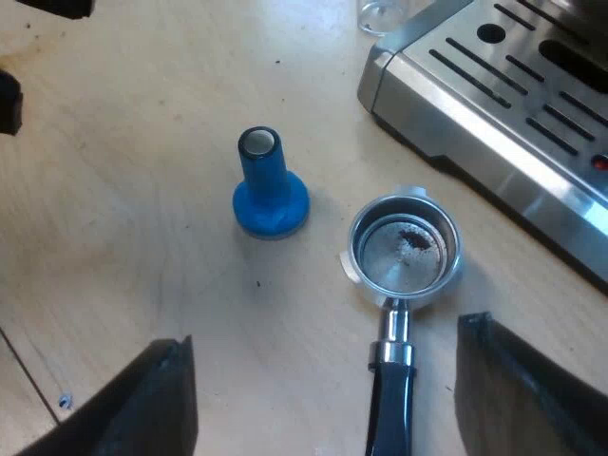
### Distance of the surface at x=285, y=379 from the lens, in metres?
The surface at x=285, y=379 sits about 0.336 m away.

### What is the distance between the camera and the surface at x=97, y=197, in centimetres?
40.5 cm from the camera.

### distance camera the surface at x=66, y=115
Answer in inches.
Its depth is about 17.5 in.

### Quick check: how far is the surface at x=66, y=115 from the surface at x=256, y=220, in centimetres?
Just about 18.7 cm.

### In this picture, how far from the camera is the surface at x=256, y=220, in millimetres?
Looks like 370 mm.

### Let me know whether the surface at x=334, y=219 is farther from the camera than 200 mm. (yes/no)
yes

